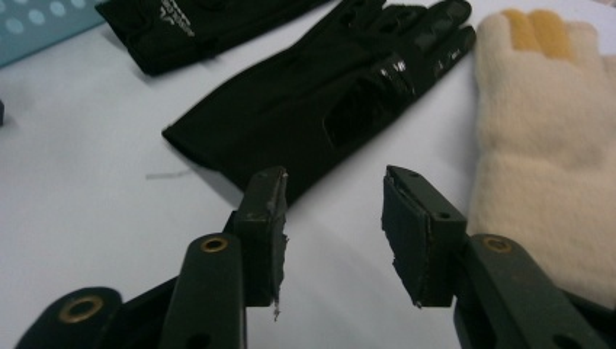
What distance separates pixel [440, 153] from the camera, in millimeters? 173 millimeters
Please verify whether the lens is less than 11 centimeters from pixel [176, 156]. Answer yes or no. No
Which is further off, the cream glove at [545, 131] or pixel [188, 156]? Pixel [188, 156]
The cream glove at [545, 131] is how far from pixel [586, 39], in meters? 0.106 meters
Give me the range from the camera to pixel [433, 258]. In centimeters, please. 7.3 centimeters
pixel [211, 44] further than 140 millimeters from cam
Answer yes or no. Yes
